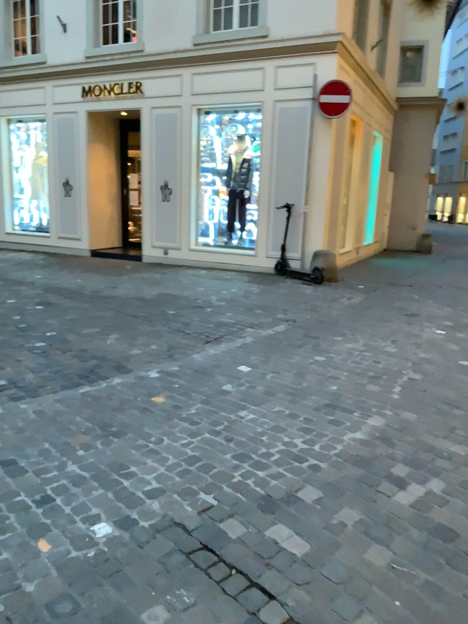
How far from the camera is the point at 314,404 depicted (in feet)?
11.0

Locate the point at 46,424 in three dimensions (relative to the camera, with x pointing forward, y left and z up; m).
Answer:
(3.01, 1.08, -0.69)

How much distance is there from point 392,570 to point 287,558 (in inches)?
15.1

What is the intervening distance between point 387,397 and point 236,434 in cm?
117

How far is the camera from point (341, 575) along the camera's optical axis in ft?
6.14

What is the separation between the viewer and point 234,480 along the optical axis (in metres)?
2.42

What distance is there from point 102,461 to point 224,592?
105 cm

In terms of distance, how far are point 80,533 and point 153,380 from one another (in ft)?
5.88

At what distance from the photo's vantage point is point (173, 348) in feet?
15.0

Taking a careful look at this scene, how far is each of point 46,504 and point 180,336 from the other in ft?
9.26

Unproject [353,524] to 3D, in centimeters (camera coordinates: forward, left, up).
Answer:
(214, -50, -90)

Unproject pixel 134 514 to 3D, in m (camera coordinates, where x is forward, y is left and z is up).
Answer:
(2.15, 0.41, -0.86)

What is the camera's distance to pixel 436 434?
2961 millimetres

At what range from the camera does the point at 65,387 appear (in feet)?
11.8

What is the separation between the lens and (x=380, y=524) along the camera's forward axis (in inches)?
84.6

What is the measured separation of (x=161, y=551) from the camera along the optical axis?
1943 mm

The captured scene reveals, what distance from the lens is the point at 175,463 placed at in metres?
2.57

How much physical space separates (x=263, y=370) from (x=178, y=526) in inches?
80.3
